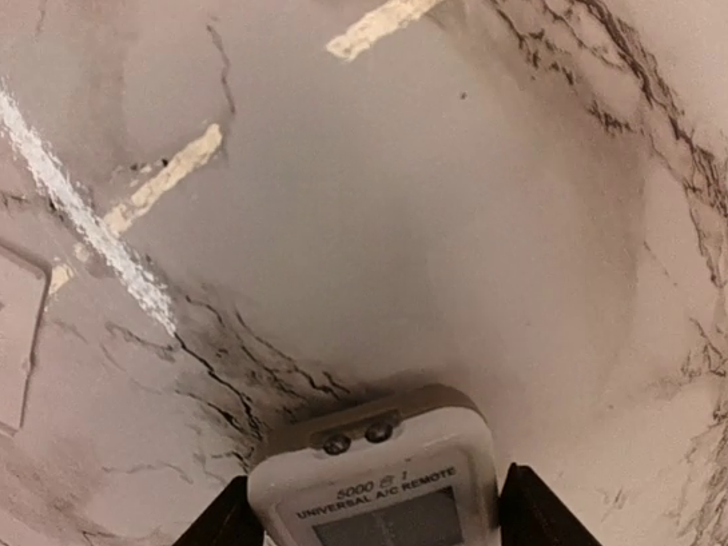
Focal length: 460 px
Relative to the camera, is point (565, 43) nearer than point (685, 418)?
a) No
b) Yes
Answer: b
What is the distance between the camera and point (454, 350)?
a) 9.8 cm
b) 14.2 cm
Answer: a
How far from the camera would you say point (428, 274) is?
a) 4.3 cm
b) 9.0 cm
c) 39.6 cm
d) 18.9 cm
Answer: b
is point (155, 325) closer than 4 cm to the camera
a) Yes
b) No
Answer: b
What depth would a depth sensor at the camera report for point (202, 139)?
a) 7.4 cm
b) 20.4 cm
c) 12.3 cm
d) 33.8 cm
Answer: a
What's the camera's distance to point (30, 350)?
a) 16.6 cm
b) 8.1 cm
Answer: b
